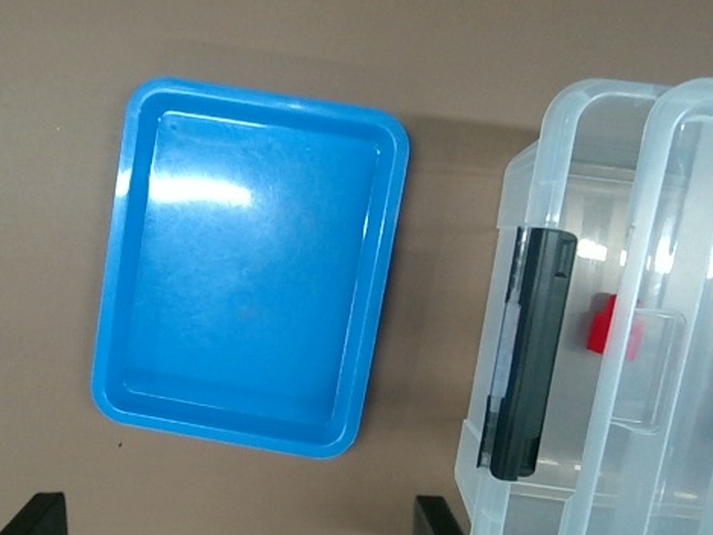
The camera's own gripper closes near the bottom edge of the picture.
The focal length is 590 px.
Input: Which is nearer to the fingers' tips: the tray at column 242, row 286 or the handle? Tell me briefly.
Output: The handle is nearer.
